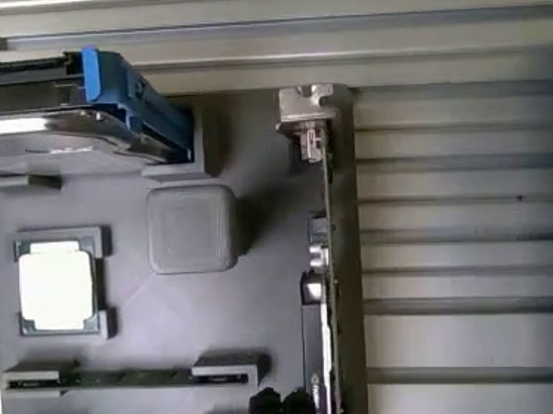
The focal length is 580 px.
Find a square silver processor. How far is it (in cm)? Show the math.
Pixel: (58, 262)
Edges: (58, 231), (64, 331)
Apparent span = √((64 - 58)² + (331 - 231)²) = 100 px
Physical span ≈ 5.6 cm
Depth = focal length × physical span / apparent span = 580 × 5.6 / 100 = 32.5 cm
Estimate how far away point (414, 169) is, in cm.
32.0
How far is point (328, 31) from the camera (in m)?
0.322
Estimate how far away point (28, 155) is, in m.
0.236
